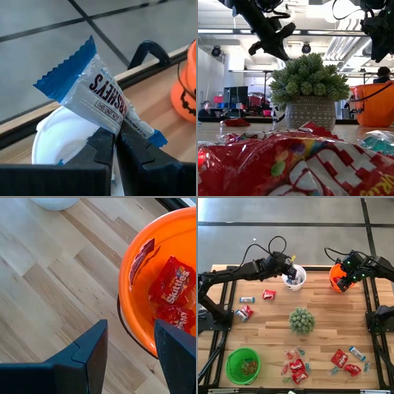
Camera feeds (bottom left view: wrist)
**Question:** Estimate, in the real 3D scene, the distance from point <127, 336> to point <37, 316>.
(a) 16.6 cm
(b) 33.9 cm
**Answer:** (a) 16.6 cm

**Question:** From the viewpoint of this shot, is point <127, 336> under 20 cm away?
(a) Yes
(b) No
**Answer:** (b) No

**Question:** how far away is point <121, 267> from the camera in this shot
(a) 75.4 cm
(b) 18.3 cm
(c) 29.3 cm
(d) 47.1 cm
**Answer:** (b) 18.3 cm

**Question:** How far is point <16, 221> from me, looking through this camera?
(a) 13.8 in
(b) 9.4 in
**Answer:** (a) 13.8 in

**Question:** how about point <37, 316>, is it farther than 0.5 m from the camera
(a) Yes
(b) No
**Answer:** (b) No

